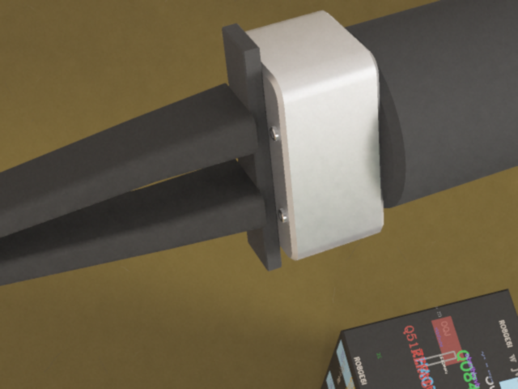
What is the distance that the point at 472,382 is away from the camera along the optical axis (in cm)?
42.0

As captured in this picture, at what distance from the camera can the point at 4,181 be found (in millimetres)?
375

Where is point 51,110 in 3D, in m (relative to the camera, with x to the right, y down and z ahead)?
(-0.109, -0.044, 0.603)

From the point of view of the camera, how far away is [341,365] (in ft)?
1.470

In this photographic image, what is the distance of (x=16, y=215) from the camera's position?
364mm

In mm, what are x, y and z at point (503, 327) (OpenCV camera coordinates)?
(91, 49, 428)

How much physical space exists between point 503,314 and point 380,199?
0.228 ft

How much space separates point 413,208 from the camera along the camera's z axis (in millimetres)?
587

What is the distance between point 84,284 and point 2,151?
8.4cm

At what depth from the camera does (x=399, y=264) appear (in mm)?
577

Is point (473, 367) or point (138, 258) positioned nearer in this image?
point (473, 367)

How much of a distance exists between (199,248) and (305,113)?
21.7 centimetres

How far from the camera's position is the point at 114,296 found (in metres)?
0.569

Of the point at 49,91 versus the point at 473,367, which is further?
the point at 49,91

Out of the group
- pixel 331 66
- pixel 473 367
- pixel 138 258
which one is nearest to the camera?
pixel 331 66

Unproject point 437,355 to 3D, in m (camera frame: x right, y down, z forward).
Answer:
(0.066, 0.059, 0.424)

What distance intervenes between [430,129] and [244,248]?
0.687 feet

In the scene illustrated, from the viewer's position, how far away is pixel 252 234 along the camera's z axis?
42.6 cm

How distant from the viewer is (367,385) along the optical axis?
1.376 ft

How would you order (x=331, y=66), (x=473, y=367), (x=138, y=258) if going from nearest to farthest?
(x=331, y=66) < (x=473, y=367) < (x=138, y=258)

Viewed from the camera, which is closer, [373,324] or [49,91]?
[373,324]

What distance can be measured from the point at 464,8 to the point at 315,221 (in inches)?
3.61

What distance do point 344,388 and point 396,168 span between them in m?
0.108
